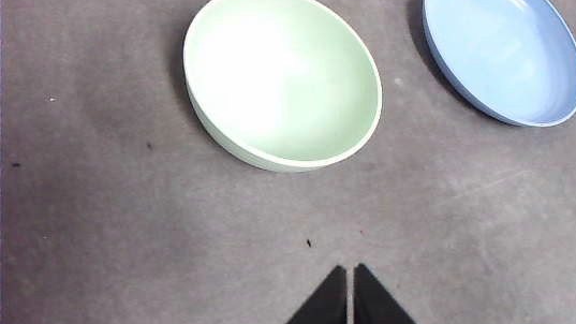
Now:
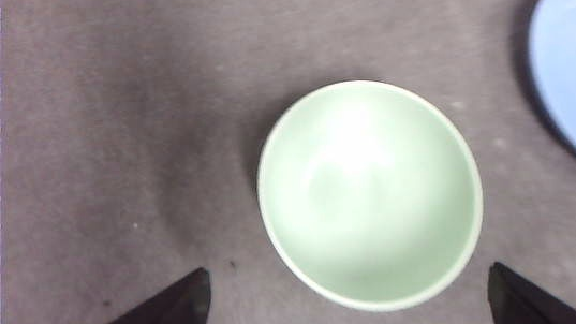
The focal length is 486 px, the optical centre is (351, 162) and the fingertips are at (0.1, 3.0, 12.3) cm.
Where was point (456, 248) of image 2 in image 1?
[359, 134]
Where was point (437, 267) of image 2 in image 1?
[340, 147]
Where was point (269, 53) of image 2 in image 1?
out of view
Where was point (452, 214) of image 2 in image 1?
[355, 109]
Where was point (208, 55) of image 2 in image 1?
out of view
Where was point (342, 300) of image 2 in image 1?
[251, 150]
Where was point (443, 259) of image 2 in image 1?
[346, 142]
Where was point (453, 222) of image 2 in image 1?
[356, 116]
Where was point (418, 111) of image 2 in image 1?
[330, 24]
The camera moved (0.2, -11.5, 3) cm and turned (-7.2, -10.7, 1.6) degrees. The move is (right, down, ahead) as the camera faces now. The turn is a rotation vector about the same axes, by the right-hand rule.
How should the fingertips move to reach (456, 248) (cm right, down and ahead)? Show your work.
In image 1: (359, 134)
Lens distortion: small
Without the rotation = (359, 134) rotated by (7.2, 10.7, -1.6) degrees = (450, 69)
Shift in y = 69 − 248 = -179 px
Pixels from centre = 69 − 162 = -93 px
Depth = (focal length × move down − pixels from centre × move ahead) / shift = (486 × (-11.5) − (-93) × 3) / (-179) = (-5589 − (-279)) / (-179) = -5310 / (-179) = 29.7 cm
Right of the camera = (x − centre x) × depth / focal length = (456 − 351) × 29.7 / 486 = 6.4 cm
Down from the camera = (y − centre y) × depth / focal length = (248 − 162) × 29.7 / 486 = 5.3 cm
Offset = (right, down, depth) − fingertips = (6.4, 5.3, 29.7) − (0.1, 3.0, 12.3) = (6.3, 2.3, 17.4) cm
Between the fingers? no
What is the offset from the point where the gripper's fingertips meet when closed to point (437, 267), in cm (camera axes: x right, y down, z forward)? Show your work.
In image 1: (340, 147)
Lens distortion: small
Without the rotation = (340, 147) rotated by (7.2, 10.7, -1.6) degrees = (431, 84)
Shift in y = 84 − 267 = -183 px
Pixels from centre = 84 − 162 = -78 px
Depth = (focal length × move down − pixels from centre × move ahead) / shift = (486 × (-11.5) − (-78) × 3) / (-183) = (-5589 − (-234)) / (-183) = -5355 / (-183) = 29.3 cm
Right of the camera = (x − centre x) × depth / focal length = (437 − 351) × 29.3 / 486 = 5.2 cm
Down from the camera = (y − centre y) × depth / focal length = (267 − 162) × 29.3 / 486 = 6.3 cm
Offset = (right, down, depth) − fingertips = (5.2, 6.3, 29.3) − (0.1, 3.0, 12.3) = (5.1, 3.3, 17.0) cm
Between the fingers? no
